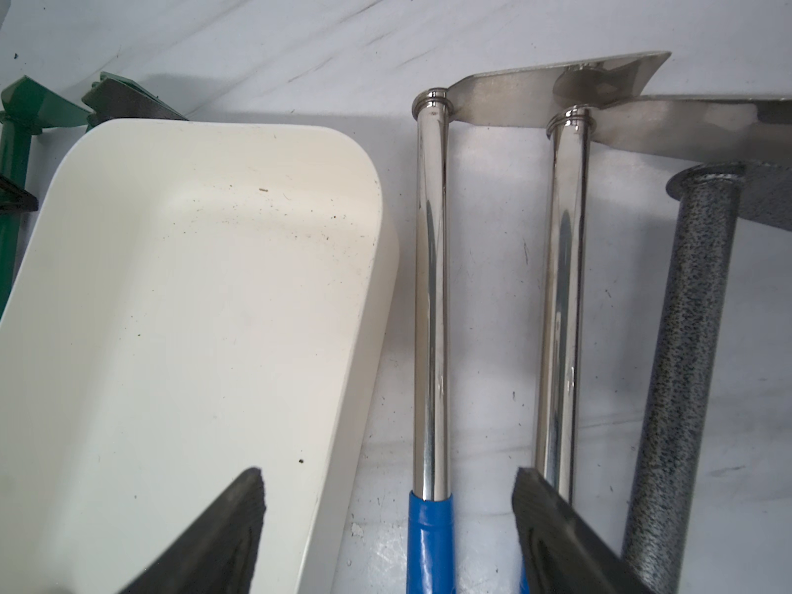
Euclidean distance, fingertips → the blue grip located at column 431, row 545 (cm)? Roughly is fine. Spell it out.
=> Twelve centimetres
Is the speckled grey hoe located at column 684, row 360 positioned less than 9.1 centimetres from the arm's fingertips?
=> No
